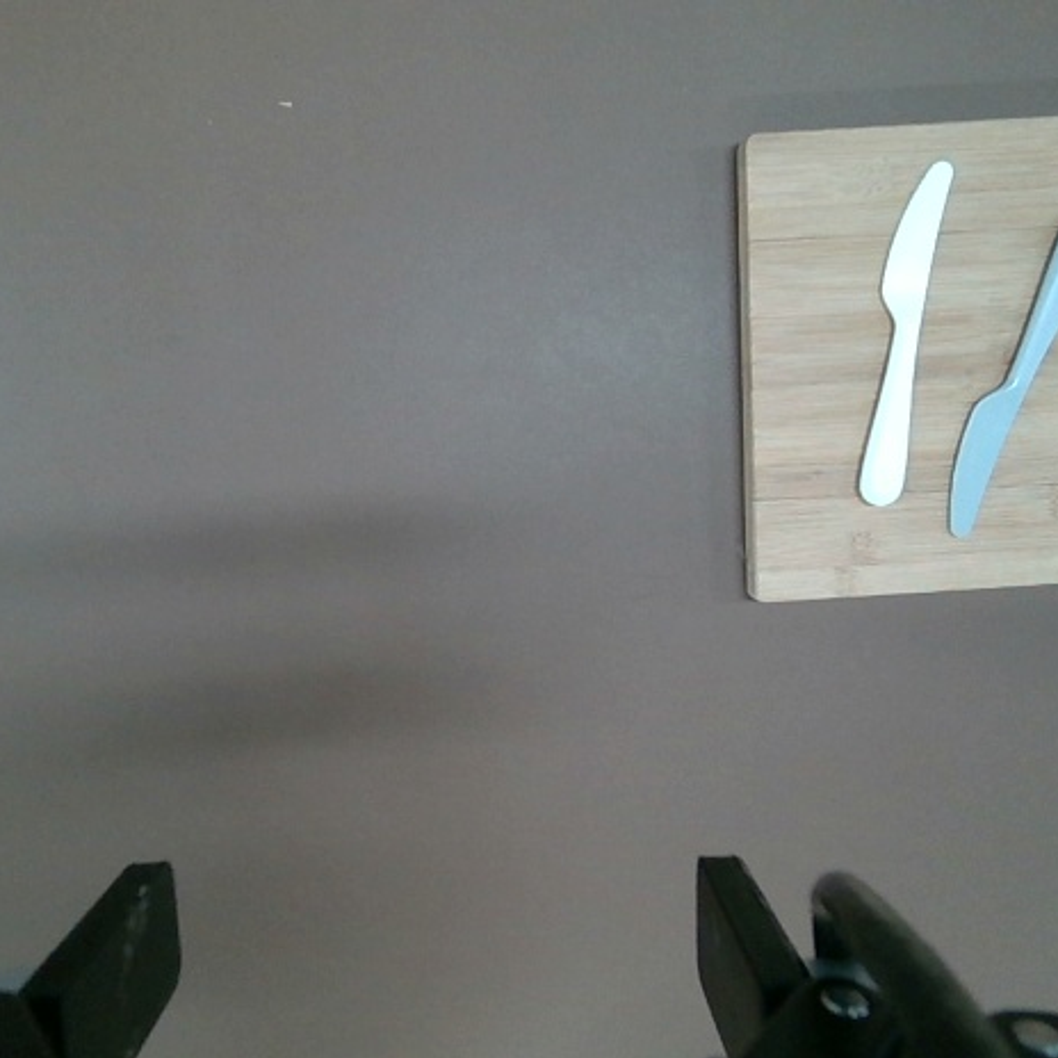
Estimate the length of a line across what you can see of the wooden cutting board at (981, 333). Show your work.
True size ≈ 23.5 cm
Opposite edges: (974, 124), (990, 584)
Size in the image = sqrt((990 - 974)^2 + (584 - 124)^2) = 460 px
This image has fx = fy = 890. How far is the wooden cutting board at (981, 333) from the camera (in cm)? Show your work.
Distance from the camera = focal length * true size / size in the image = 890 * 23.5 / 460 = 45.5 cm
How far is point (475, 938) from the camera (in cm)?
50.7
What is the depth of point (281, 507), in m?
0.47
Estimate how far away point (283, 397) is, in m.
0.46
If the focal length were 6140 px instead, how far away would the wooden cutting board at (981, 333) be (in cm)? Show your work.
Distance from the camera = focal length * true size / size in the image = 6140 * 23.5 / 460 = 313.7 cm
